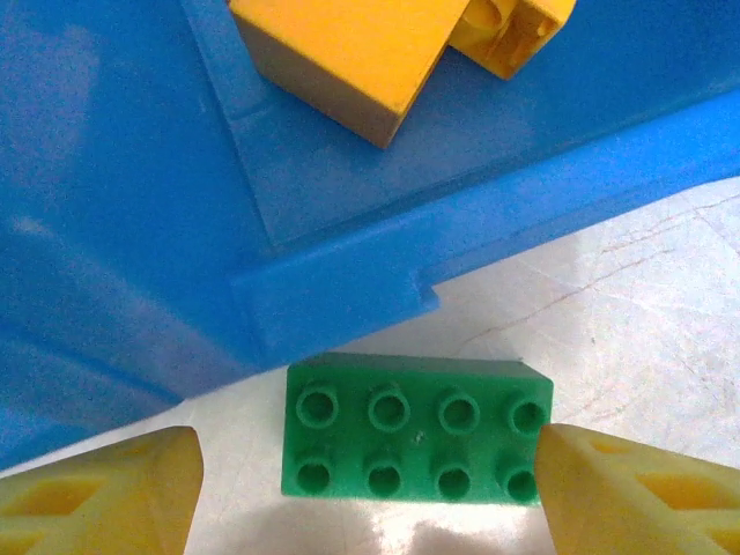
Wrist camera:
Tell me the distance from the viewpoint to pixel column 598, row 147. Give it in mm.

66 millimetres

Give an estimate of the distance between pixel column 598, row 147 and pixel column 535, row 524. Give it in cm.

11.0 centimetres

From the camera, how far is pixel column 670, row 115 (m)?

0.068 metres

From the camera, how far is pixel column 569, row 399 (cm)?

12.7 centimetres

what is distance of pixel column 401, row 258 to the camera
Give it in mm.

66 millimetres

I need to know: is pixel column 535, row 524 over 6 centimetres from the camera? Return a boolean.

true

